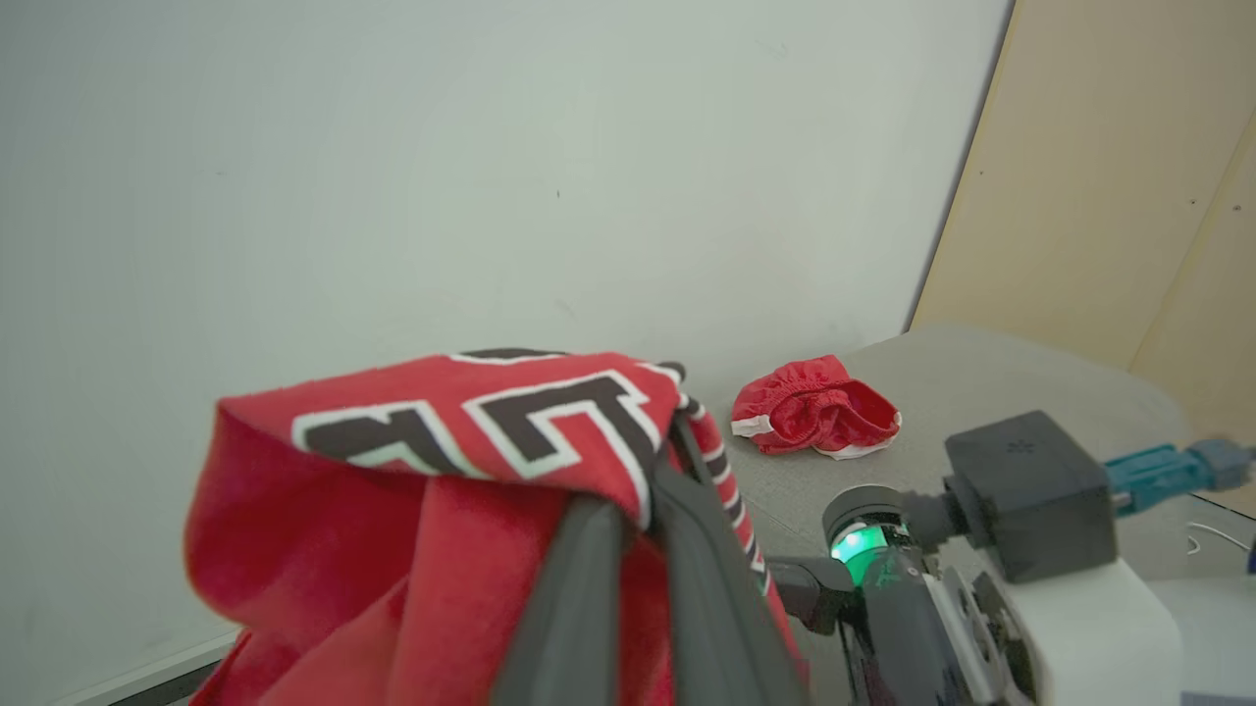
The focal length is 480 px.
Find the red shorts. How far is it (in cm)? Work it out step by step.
Position in the image: (814, 407)
Edge pixels: (734, 403), (895, 407)
Size in the image = sqrt((895 - 734)^2 + (407 - 403)^2) = 161 px
Actual size: about 18.2 cm
Depth = focal length * actual size / size in the image = 480 * 18.2 / 161 = 54.3 cm
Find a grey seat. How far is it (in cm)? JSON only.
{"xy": [981, 372], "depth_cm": 78.1}
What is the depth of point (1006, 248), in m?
1.262
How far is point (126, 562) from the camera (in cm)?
47.2
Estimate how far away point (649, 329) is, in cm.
86.1
